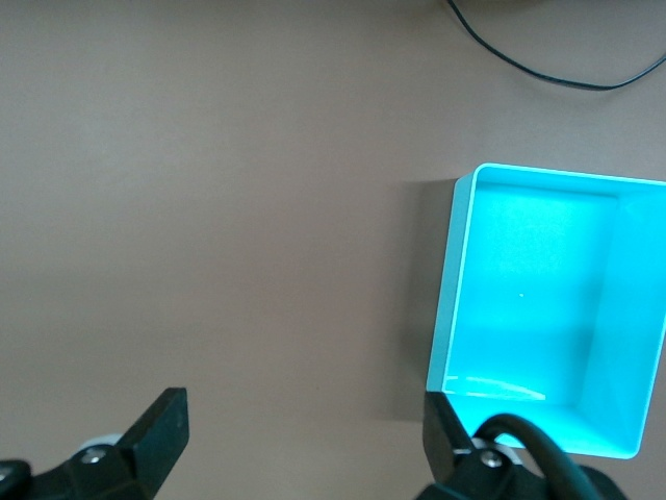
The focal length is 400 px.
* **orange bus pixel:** Can't see any orange bus.
